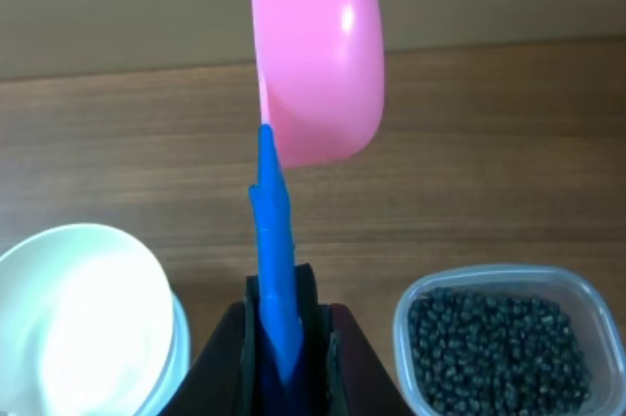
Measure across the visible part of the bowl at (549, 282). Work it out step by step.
Actual size ≈ 16.3 cm
Opposite edges: (394, 346), (621, 346)
Size in the image = 621 - 394 = 227 px
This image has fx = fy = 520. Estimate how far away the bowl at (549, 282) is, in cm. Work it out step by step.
Depth = focal length * actual size / size in the image = 520 * 16.3 / 227 = 37.3 cm
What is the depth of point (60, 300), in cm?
44.9
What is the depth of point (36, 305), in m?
0.439
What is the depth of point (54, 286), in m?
0.444
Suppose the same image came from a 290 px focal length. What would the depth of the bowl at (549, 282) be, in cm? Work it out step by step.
Depth = focal length * actual size / size in the image = 290 * 16.3 / 227 = 20.8 cm
